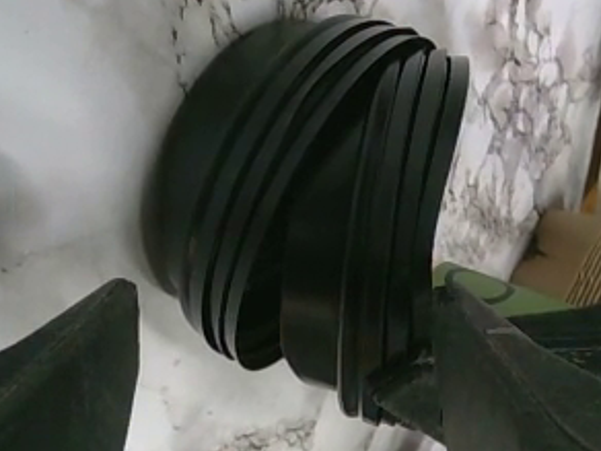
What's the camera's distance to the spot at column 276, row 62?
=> 174 mm.
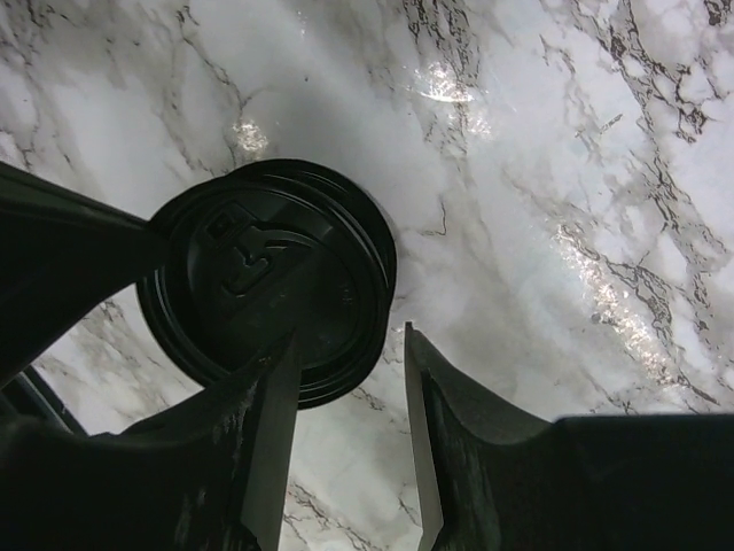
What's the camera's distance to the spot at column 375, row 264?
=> 161 mm.
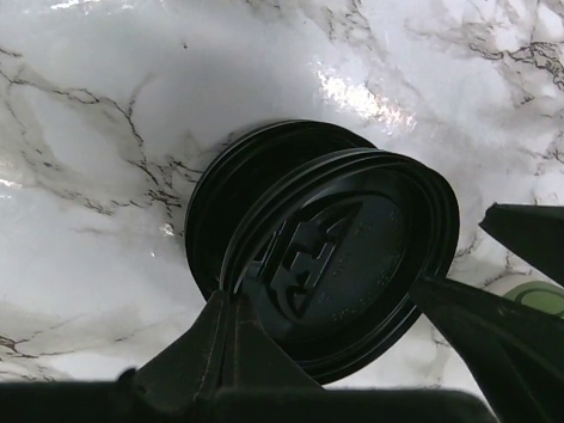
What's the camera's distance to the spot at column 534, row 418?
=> 123 mm.
